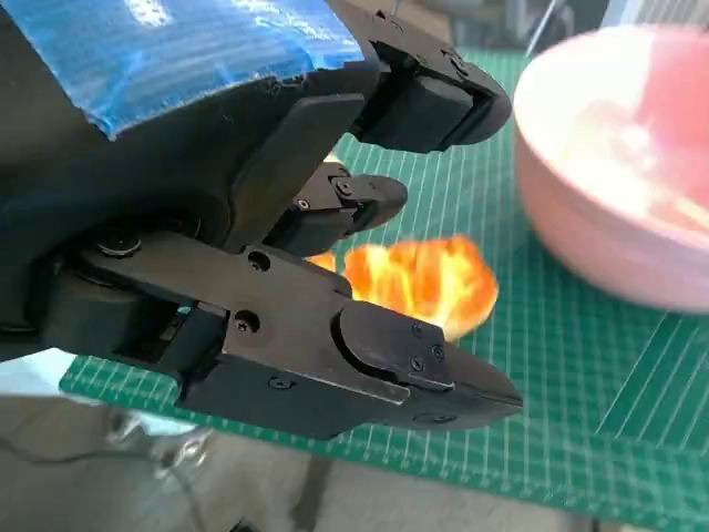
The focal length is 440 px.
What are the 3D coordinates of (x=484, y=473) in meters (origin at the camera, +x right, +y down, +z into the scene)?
(0.062, 0.097, 0.205)

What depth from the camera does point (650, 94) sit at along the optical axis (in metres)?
0.285

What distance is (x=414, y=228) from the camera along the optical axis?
0.301 m

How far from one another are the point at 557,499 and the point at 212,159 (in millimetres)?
212

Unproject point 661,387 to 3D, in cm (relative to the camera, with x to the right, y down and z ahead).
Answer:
(16.0, 6.1, 22.3)

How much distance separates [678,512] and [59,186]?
0.253m

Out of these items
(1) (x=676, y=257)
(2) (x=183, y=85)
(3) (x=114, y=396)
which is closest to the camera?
(2) (x=183, y=85)

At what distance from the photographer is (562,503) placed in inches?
7.64

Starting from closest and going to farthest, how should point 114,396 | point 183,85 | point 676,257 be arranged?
point 183,85 → point 676,257 → point 114,396

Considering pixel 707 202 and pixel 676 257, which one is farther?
pixel 707 202

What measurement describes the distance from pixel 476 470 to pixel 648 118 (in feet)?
0.841

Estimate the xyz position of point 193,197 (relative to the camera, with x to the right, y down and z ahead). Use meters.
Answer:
(-0.024, -0.011, 0.065)

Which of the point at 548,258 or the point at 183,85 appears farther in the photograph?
the point at 548,258

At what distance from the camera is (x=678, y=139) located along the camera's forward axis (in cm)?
28.8

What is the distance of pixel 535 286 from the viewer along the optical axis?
26.6cm

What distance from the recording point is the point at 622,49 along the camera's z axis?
275 mm

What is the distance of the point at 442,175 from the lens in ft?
1.093

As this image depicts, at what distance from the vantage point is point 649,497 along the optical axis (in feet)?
0.634

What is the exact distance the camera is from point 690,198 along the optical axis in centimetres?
28.3

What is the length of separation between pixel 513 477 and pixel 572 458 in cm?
3.0

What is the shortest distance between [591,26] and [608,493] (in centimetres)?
118.9

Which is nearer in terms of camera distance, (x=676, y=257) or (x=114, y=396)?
(x=676, y=257)

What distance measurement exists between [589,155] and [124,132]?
305 millimetres
